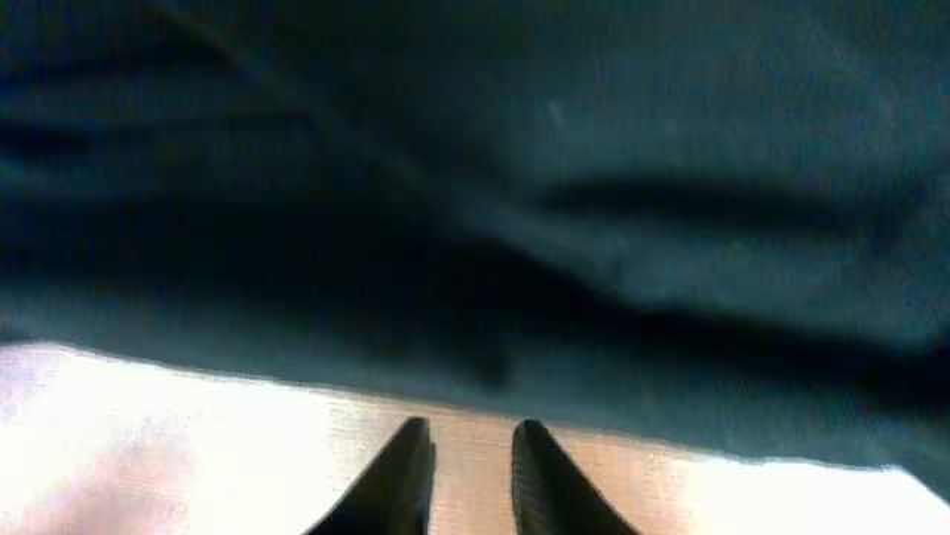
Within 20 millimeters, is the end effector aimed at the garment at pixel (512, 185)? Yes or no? no
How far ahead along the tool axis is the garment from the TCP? 48 millimeters
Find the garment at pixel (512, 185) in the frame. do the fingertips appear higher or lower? lower
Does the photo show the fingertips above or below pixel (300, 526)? above
